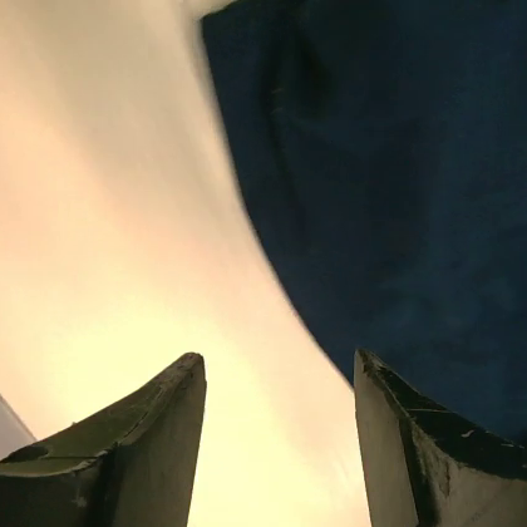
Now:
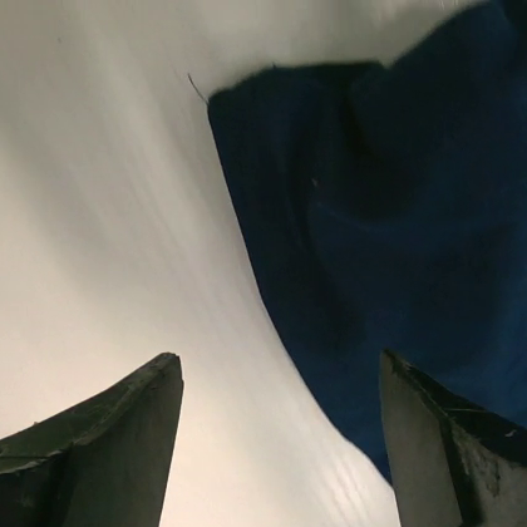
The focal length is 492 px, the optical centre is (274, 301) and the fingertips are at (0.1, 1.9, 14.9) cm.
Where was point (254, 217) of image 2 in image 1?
[239, 131]
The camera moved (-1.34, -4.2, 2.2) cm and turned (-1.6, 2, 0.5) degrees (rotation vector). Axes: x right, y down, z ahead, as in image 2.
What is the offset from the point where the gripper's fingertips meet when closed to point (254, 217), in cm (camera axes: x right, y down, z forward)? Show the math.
In image 1: (239, 131)
Lens distortion: small
Without the rotation = (239, 131) rotated by (1.6, -2, -0.5) degrees = (220, 115)
Disparity in y = 115 - 217 = -102 px
Pixels from centre = 115 - 301 = -186 px
Depth = (focal length * move down - pixels from centre * move ahead) / disparity = (492 * (-4.2) - (-186) * 2.2) / (-102) = (-2066.4 - (-409.2)) / (-102) = -1657.2 / (-102) = 16.2 cm
Right of the camera = (x - centre x) * depth / focal length = (254 - 274) * 16.2 / 492 = -0.7 cm
Down from the camera = (y - centre y) * depth / focal length = (217 - 301) * 16.2 / 492 = -2.8 cm
From the fingertips = (right, down, depth) - fingertips = (-0.7, -2.8, 16.2) - (0.1, 1.9, 14.9) = (-0.8, -4.7, 1.3) cm
Between the fingers? no
